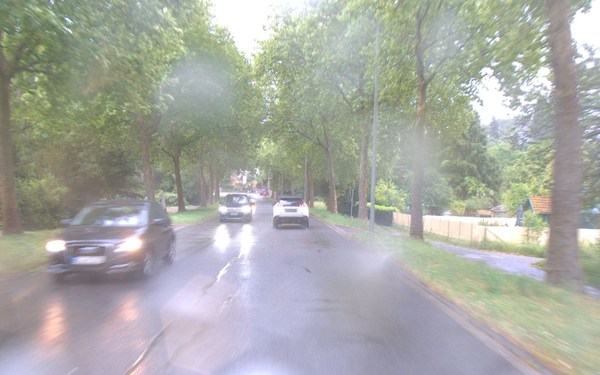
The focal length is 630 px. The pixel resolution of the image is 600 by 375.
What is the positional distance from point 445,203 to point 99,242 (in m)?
64.5

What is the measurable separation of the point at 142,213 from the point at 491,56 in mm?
12494

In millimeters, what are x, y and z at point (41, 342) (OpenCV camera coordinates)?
(-4543, 2595, 11167)

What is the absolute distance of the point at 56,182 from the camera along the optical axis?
166 feet

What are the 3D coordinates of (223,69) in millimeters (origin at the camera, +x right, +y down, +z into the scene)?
(-4851, -7107, 40032)

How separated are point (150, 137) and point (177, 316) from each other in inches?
1707

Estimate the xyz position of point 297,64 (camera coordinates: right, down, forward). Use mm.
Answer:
(-162, -7054, 37840)

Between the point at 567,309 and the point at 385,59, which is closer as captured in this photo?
the point at 567,309

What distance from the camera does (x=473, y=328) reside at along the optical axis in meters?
7.48

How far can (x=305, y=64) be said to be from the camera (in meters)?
37.5

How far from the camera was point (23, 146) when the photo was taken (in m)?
47.6

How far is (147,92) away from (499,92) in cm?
1463

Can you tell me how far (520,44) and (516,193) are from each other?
45.3 metres

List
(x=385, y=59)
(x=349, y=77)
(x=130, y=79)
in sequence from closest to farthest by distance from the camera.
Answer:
(x=130, y=79)
(x=385, y=59)
(x=349, y=77)

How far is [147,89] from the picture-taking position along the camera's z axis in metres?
25.1

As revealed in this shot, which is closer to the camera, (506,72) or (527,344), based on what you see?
(527,344)

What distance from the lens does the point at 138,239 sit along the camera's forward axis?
11.9 m

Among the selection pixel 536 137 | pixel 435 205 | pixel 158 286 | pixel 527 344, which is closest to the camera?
pixel 527 344

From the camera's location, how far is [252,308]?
868 cm

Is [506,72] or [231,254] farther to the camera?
[506,72]

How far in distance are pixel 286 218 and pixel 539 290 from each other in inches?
811

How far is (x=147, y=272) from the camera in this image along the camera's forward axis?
11912 millimetres

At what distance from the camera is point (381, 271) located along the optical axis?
13.1m
